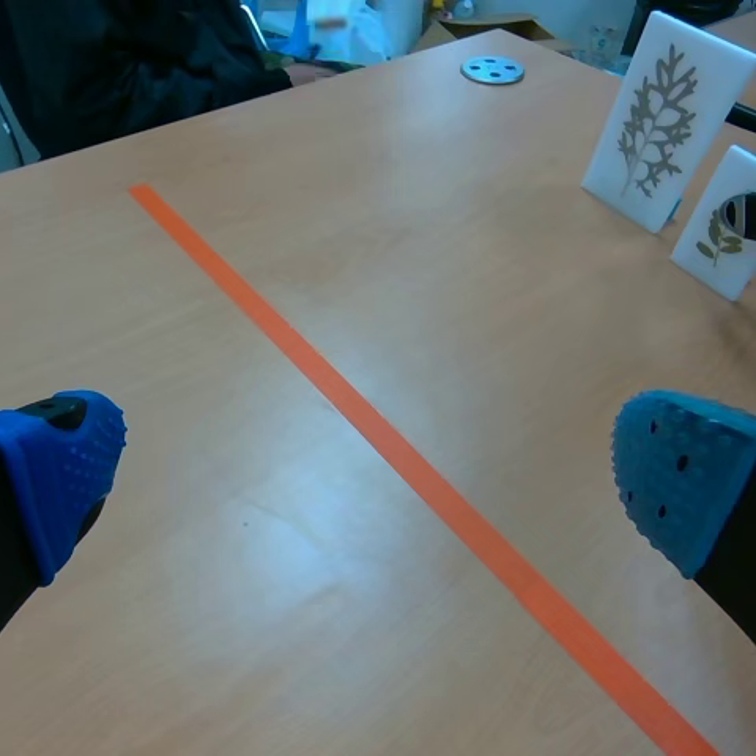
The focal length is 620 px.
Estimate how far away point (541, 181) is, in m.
0.54
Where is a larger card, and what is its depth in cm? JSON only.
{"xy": [665, 117], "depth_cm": 47.5}
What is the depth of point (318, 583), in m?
0.31
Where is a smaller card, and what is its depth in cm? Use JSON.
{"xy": [730, 271], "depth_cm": 44.8}
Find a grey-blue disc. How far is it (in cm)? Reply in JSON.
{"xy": [492, 68], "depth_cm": 68.0}
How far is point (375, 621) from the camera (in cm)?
30.2
